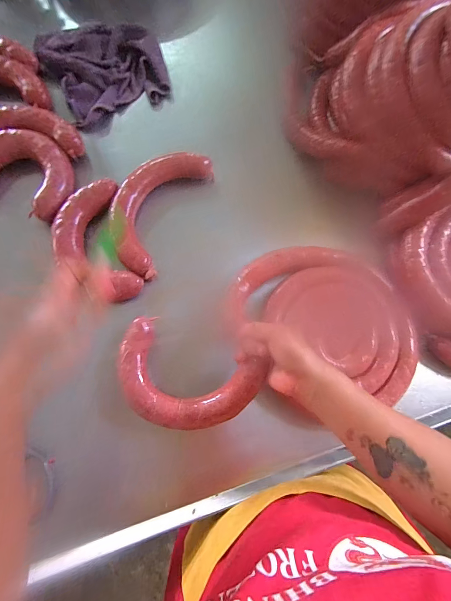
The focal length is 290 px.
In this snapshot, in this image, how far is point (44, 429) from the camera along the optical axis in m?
0.381

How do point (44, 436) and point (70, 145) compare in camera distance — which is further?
point (70, 145)

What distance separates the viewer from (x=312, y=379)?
327 mm

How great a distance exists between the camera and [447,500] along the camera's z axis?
0.254 meters

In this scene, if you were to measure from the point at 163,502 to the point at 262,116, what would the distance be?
0.691 m

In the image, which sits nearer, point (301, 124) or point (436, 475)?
point (436, 475)

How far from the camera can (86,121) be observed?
524 millimetres

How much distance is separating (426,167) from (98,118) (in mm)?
565

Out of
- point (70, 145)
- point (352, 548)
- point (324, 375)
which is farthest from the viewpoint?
point (70, 145)

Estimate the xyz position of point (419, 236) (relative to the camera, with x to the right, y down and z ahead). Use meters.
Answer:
(0.314, -0.104, 0.476)

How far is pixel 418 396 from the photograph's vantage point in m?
0.456

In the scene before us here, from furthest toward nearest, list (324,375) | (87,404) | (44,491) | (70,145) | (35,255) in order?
(35,255)
(70,145)
(87,404)
(44,491)
(324,375)

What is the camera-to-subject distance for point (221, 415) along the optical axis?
383mm

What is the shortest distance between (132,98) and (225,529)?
0.707 metres

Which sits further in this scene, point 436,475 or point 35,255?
point 35,255

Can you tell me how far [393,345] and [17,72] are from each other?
2.517 ft

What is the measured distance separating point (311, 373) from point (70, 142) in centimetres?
52.5

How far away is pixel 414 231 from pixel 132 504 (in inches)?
24.08

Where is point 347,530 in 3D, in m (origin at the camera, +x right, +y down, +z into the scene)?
(0.108, 0.203, 0.260)

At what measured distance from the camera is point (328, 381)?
12.69 inches

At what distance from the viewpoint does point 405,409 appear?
0.441 m

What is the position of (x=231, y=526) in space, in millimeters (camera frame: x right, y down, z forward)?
(7, 266, 346)

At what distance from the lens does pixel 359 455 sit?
0.998ft
